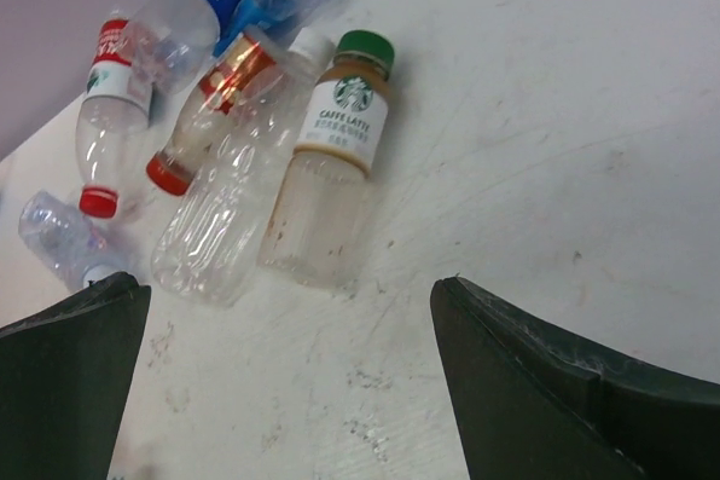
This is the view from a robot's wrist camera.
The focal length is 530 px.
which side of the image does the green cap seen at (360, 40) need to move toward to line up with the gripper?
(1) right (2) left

(2)

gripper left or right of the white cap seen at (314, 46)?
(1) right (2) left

(2)

